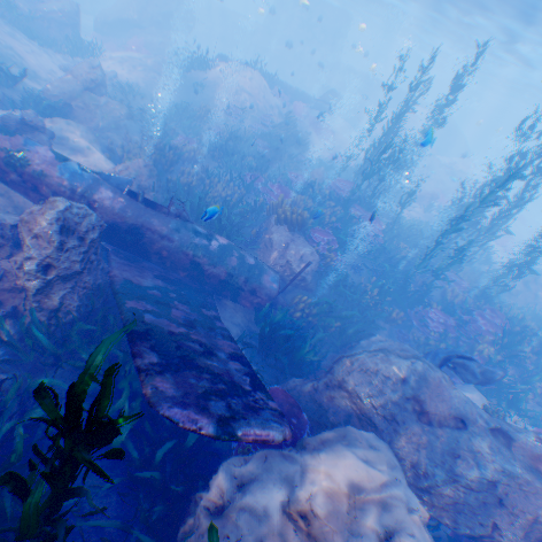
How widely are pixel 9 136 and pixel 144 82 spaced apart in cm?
1453

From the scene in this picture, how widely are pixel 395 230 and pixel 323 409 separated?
1295 cm

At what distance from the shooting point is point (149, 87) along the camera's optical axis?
64.5 feet

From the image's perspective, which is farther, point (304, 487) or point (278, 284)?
point (278, 284)

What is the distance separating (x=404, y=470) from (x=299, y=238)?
24.3ft

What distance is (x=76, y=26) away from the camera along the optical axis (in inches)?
823

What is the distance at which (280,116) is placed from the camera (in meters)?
24.5

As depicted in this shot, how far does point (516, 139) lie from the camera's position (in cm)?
1523

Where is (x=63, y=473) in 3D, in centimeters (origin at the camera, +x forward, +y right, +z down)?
(244, -143, 139)

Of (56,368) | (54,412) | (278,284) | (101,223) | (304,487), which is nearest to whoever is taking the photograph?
(54,412)

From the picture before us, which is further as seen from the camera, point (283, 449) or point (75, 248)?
point (75, 248)

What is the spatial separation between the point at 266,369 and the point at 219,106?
56.7 ft

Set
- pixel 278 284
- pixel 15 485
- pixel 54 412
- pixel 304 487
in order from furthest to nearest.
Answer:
1. pixel 278 284
2. pixel 304 487
3. pixel 15 485
4. pixel 54 412

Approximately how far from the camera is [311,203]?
15522mm

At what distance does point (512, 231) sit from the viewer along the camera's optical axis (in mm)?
39236

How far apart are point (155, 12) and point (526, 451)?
114 ft

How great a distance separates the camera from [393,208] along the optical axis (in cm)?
2395

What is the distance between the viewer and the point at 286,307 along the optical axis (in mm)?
10503

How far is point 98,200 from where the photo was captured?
8162mm

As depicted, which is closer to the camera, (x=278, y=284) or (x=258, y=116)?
(x=278, y=284)

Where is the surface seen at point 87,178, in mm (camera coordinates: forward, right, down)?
(8064, -4273, -2152)

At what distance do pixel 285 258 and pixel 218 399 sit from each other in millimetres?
7566

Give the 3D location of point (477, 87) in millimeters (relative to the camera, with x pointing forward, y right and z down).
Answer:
(70164, 37325, -33749)
